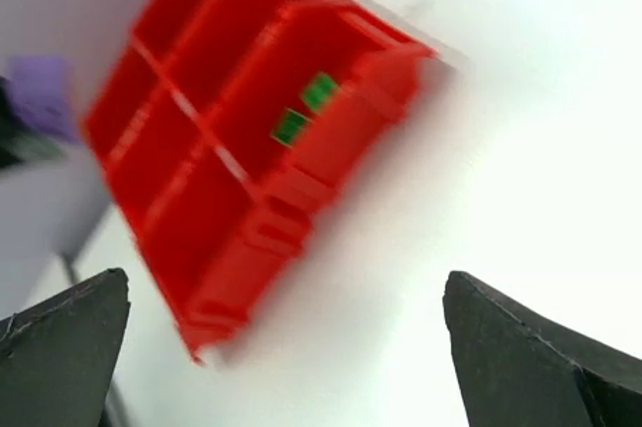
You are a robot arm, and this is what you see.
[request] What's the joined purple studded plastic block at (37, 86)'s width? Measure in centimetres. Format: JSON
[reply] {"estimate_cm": 3.6}
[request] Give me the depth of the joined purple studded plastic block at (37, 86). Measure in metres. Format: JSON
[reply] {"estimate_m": 0.342}
